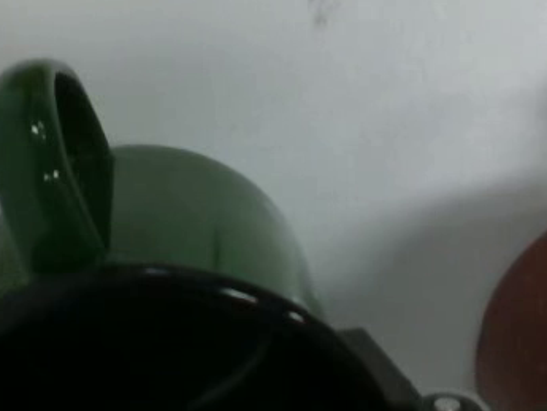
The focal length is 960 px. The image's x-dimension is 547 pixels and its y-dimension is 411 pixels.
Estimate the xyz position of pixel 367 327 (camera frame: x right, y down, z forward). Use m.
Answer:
(0.025, 0.033, 0.259)

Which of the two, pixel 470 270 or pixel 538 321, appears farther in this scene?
pixel 470 270

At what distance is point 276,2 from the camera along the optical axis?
0.246 metres

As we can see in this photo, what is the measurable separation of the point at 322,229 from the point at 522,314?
54mm

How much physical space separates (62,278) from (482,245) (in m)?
0.147

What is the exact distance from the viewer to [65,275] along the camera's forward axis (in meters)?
0.138

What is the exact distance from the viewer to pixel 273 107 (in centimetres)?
25.0

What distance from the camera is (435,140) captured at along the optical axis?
9.95 inches

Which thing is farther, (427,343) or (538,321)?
(427,343)

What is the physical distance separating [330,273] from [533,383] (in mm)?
61

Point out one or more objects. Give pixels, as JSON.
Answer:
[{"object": "green mug", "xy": [149, 211]}]

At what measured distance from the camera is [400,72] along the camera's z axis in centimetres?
25.0

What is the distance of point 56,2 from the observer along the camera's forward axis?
243 mm

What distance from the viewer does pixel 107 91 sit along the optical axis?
24.7cm

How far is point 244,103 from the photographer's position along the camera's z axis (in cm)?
24.9

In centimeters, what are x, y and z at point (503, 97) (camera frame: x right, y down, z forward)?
(5.7, -2.7, 25.2)
